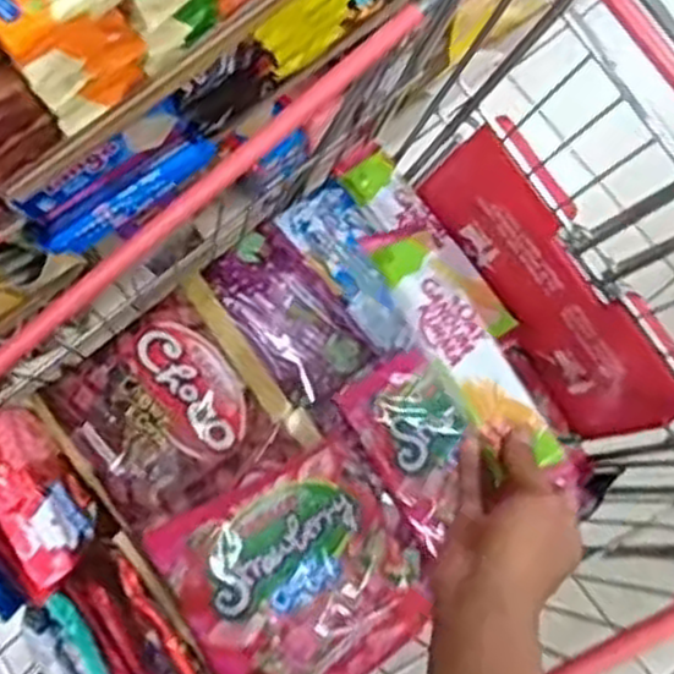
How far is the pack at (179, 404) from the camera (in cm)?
74.8
